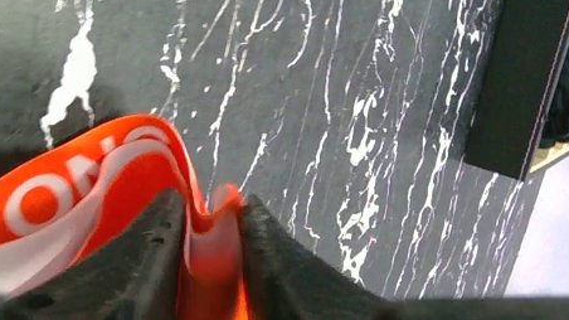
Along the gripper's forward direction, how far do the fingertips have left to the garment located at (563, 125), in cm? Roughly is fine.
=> 18cm
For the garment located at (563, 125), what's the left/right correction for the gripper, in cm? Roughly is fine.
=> right: 26cm
